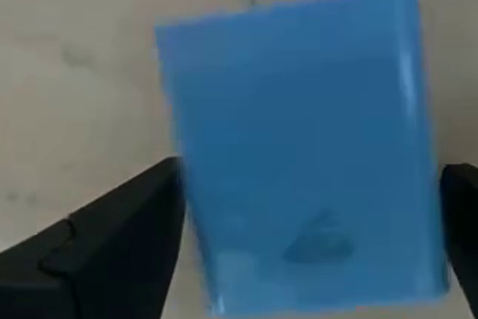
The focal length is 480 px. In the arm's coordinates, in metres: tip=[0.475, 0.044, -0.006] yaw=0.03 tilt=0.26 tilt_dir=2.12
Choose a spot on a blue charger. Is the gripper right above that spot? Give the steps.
Blue charger: at (303, 152)
Where the gripper would land: (317, 177)
Error right in the picture ≈ -0.003 m
Error up in the picture ≈ 0.010 m
Picture right, in the arm's axes = (cos(yaw), sin(yaw)) = (cos(0.03), sin(0.03)) = (1.000, 0.030)
Picture up, in the arm's axes = (-sin(yaw), cos(yaw)) = (-0.030, 1.000)
Move = error right × picture right + error up × picture up = -0.003 × (1.000, 0.030) + 0.010 × (-0.030, 1.000) = (-0.003, 0.010) m
New position = tip + move = (0.475, 0.044) + (-0.003, 0.010) = (0.472, 0.054) m
Distance to move = √((-0.003)² + 0.010²) = 0.010 m
Lined up (within 0.02 m)? 0.010 < 0.02, so yes
